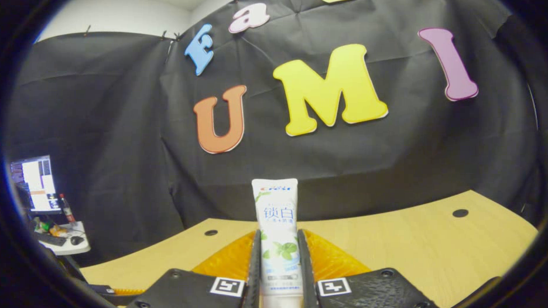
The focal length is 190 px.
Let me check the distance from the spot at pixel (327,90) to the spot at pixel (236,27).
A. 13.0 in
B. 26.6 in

B

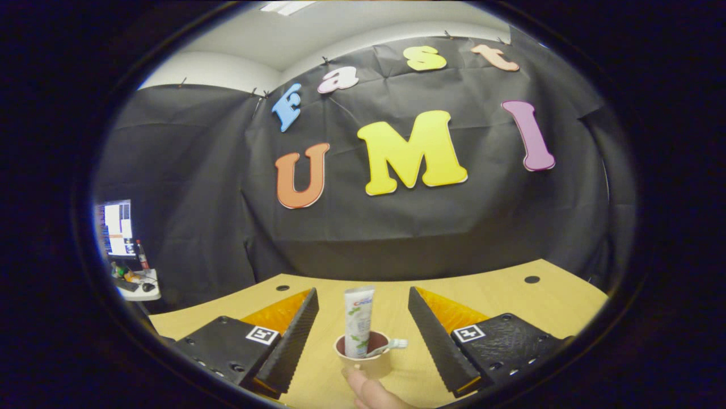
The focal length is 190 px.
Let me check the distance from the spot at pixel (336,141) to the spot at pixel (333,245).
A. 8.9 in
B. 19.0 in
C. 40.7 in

B

